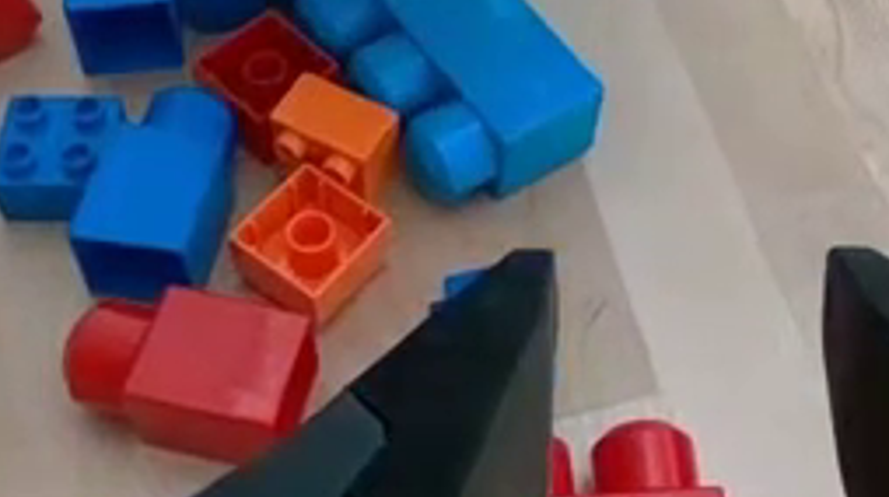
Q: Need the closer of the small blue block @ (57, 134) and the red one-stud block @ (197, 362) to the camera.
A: the red one-stud block
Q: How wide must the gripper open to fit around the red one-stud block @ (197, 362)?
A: 40 mm
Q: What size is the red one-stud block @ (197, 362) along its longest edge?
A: 60 mm
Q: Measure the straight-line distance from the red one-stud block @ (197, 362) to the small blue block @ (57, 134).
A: 91 mm
